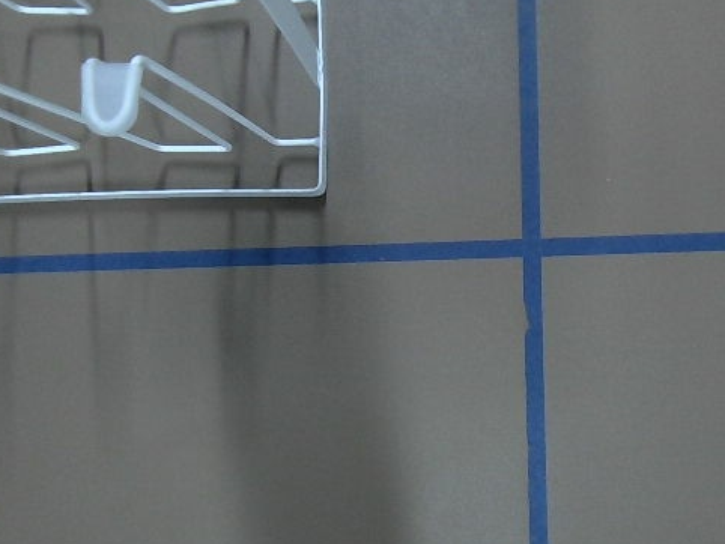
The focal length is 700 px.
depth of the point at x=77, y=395 402 millimetres
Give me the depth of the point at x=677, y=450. 360 millimetres
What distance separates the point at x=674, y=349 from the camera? 363 millimetres
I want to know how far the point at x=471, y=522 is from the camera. 372 millimetres
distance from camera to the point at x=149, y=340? 398 millimetres
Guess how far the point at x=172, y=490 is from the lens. 393 millimetres
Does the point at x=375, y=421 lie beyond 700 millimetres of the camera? no
